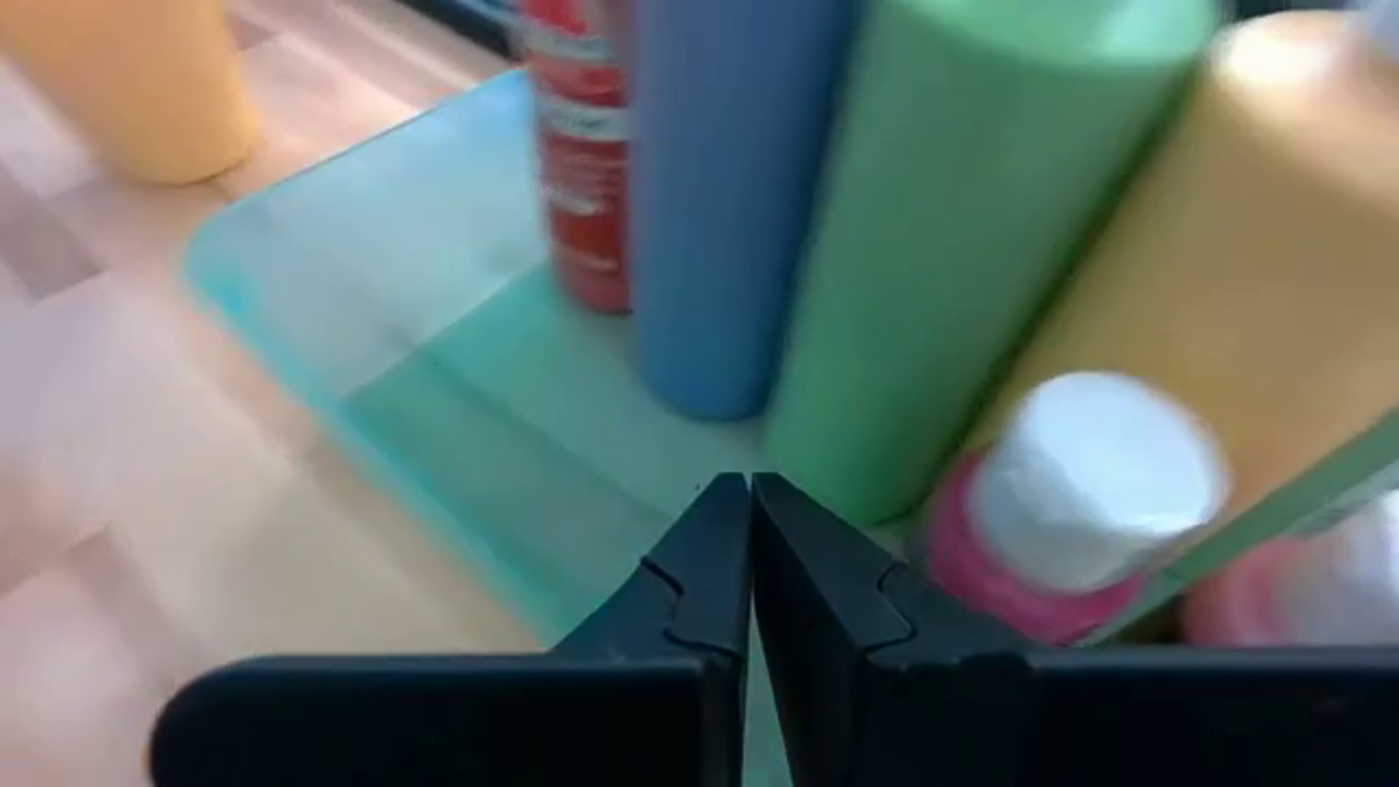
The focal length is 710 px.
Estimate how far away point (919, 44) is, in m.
0.099
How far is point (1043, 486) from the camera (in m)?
0.097
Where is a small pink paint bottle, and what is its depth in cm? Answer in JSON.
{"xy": [1065, 506], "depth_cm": 9.6}
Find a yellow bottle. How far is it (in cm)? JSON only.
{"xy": [127, 62], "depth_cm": 22.6}
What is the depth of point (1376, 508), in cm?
9.5
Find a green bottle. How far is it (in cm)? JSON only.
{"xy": [1013, 95], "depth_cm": 9.5}
